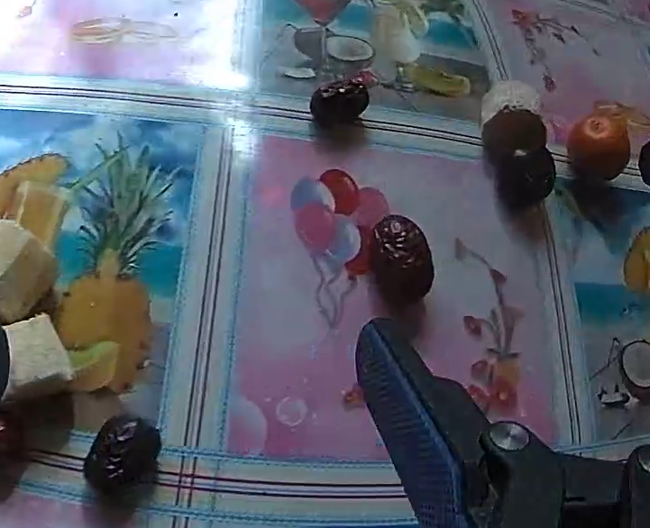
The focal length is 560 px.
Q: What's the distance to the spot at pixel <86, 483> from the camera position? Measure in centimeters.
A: It's roughly 15.3 centimeters from the lens.
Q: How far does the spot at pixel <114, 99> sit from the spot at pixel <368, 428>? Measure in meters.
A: Estimated: 0.167 meters.
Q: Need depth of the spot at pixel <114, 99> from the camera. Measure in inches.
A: It's roughly 8.5 inches from the lens.
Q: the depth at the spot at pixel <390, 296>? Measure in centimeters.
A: Roughly 20.4 centimeters from the viewpoint.
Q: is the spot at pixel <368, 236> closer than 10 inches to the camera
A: Yes
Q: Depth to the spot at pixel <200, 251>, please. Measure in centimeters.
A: Depth: 19.6 centimeters.
